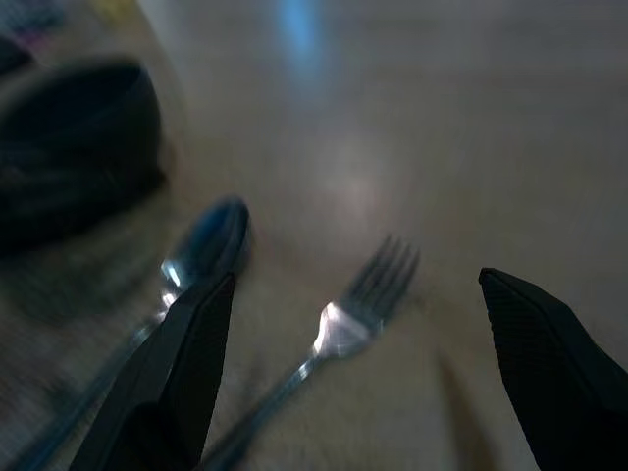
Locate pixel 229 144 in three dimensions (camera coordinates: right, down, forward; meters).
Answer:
(-0.065, -0.066, 0.290)

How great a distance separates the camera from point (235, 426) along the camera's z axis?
16.0 centimetres

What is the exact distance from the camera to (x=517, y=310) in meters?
0.090

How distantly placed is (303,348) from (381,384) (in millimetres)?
36

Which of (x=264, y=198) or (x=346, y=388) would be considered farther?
(x=264, y=198)

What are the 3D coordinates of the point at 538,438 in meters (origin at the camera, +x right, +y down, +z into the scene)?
(0.044, 0.040, 0.080)

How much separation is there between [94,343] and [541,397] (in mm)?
202

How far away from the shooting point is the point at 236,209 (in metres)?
0.223

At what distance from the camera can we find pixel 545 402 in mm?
77

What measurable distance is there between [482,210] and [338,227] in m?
0.074

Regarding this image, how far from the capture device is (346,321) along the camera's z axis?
178 millimetres

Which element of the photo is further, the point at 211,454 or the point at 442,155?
the point at 442,155

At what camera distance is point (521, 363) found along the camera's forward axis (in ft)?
0.286

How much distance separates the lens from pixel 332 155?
25.7 centimetres

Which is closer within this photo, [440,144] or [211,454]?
[211,454]

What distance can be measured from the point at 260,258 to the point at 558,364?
0.517 feet

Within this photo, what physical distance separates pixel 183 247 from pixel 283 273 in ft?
0.190

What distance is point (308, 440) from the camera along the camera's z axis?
0.494 feet

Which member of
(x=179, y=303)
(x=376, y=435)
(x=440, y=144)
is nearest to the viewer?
(x=179, y=303)

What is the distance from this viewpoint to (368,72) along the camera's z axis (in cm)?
31.4

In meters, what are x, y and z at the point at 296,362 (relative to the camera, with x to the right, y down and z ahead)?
(-0.009, 0.055, 0.171)

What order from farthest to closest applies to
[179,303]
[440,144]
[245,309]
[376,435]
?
[440,144], [245,309], [376,435], [179,303]

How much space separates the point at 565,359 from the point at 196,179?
244mm
